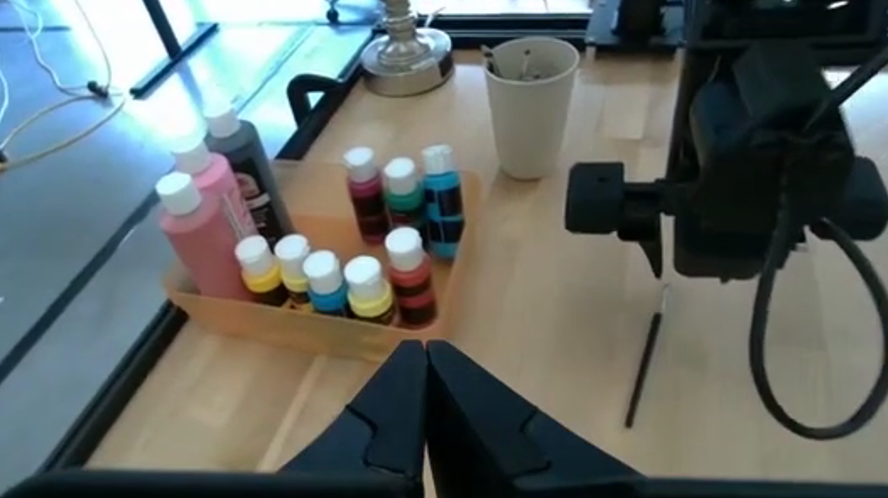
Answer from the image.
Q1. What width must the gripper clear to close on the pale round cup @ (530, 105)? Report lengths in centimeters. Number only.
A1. 7.2

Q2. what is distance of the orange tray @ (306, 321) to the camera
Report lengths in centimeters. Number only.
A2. 42.9

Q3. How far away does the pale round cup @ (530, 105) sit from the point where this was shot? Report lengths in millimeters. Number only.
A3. 502

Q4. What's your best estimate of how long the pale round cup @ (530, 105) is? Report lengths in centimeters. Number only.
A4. 13.9

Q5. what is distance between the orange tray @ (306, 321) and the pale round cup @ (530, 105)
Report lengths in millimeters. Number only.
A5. 285

